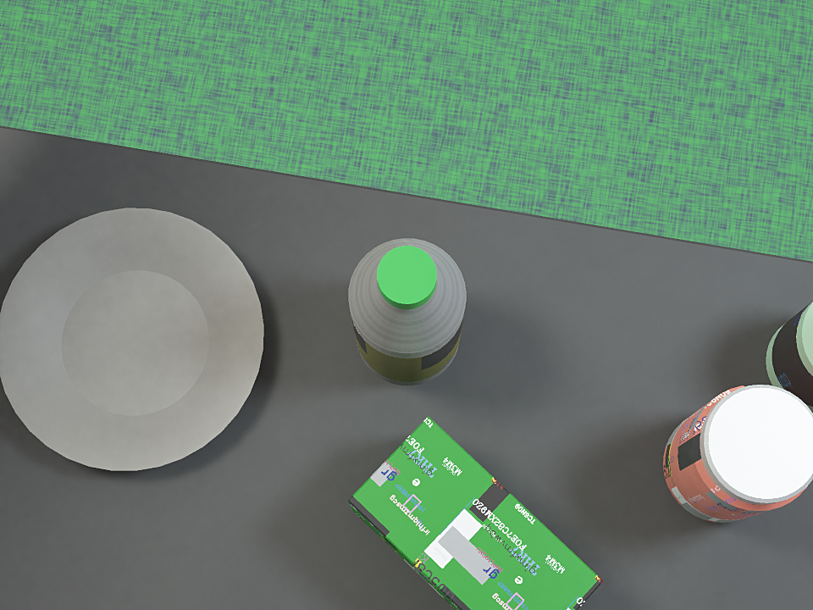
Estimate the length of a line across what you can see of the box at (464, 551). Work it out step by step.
Real span ≈ 6.5 cm
Edges: (432, 587), (515, 498)
Apparent span = √((515 − 432)² + (587 − 498)²) = 122 px
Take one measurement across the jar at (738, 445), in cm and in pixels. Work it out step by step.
Real span ≈ 6.6 cm
Edges: (722, 393), (760, 513)
Apparent span = √((760 − 722)² + (513 − 393)²) = 126 px
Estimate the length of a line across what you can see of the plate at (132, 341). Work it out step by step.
Real span ≈ 15.7 cm
Edges: (132, 208), (132, 470)
Apparent span = 470 − 208 = 262 px
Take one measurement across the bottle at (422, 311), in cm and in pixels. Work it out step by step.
Real span ≈ 5.9 cm
Edges: (351, 311), (463, 311)
Apparent span = 463 − 351 = 112 px
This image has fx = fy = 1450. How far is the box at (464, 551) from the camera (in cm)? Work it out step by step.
Distance = focal length × real span / apparent span = 1450 × 6.5 / 122 = 77.3 cm
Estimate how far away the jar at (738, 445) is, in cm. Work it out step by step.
Distance = focal length × real span / apparent span = 1450 × 6.6 / 126 = 76.0 cm
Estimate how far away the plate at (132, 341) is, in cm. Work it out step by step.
Distance = focal length × real span / apparent span = 1450 × 15.7 / 262 = 86.9 cm
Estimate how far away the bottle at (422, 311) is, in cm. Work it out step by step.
Distance = focal length × real span / apparent span = 1450 × 5.9 / 112 = 76.4 cm
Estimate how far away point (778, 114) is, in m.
1.699
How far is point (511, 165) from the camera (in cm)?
168.7
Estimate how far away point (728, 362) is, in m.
0.871
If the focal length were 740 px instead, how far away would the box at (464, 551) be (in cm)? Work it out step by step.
Distance = focal length × real span / apparent span = 740 × 6.5 / 122 = 39.4 cm
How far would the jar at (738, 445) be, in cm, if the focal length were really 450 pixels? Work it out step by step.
Distance = focal length × real span / apparent span = 450 × 6.6 / 126 = 23.6 cm
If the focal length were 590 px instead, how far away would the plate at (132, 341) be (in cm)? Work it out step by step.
Distance = focal length × real span / apparent span = 590 × 15.7 / 262 = 35.4 cm
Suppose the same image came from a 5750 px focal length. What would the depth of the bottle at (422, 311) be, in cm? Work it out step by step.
Distance = focal length × real span / apparent span = 5750 × 5.9 / 112 = 302.9 cm
